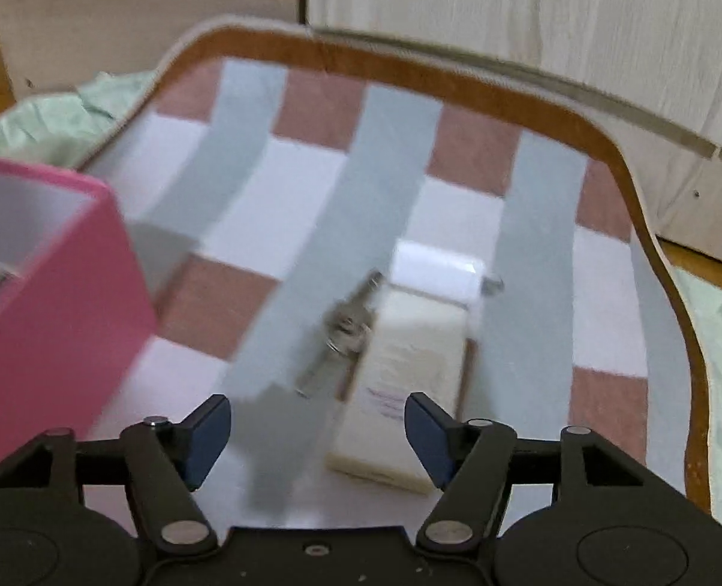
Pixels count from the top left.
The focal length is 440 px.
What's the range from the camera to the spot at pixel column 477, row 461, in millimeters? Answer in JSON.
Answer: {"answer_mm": 79}
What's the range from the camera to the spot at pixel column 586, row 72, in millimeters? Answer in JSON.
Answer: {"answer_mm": 286}
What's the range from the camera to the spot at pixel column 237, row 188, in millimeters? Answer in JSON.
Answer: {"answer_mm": 342}
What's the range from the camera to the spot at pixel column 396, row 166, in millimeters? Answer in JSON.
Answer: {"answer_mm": 350}
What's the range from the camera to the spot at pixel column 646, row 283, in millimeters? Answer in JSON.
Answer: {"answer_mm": 298}
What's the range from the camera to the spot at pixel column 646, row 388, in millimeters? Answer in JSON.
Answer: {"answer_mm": 237}
